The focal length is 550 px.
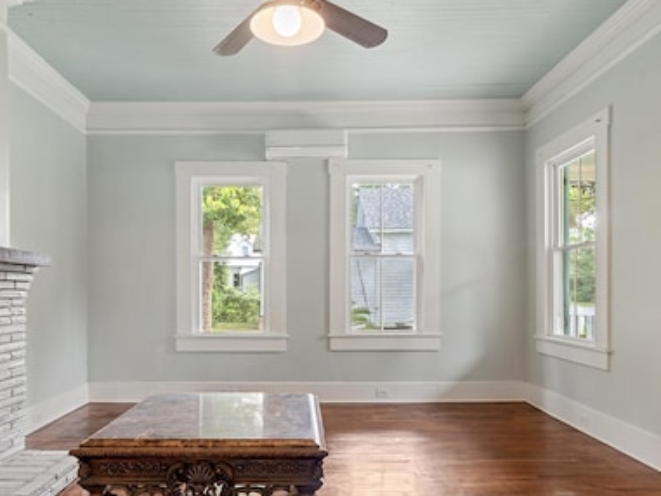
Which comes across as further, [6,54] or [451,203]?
[451,203]

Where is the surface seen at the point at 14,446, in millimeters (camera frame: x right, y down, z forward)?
(-1760, 1107, 2921)

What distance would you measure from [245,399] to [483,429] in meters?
2.18

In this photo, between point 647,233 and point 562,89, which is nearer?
point 647,233

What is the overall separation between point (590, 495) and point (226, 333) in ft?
10.6

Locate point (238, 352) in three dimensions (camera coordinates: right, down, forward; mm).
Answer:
(-849, 971, 4956)

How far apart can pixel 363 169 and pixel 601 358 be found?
8.26 ft

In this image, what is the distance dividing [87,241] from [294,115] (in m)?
2.21

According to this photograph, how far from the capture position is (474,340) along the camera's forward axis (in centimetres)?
504

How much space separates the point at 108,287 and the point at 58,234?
2.51 feet

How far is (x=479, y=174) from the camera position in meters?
5.16

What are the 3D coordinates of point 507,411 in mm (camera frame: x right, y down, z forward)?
(1499, 1398, 4601)

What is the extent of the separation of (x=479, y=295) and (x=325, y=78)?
2.35 metres

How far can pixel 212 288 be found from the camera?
509 centimetres

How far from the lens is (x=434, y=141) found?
5152 millimetres

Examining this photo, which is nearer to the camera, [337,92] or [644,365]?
[644,365]

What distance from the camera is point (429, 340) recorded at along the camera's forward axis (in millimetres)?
4996

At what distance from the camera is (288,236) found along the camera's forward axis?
505 centimetres

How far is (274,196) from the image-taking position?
5049mm

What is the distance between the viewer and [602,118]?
152 inches

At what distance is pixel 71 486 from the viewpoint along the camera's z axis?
2776mm
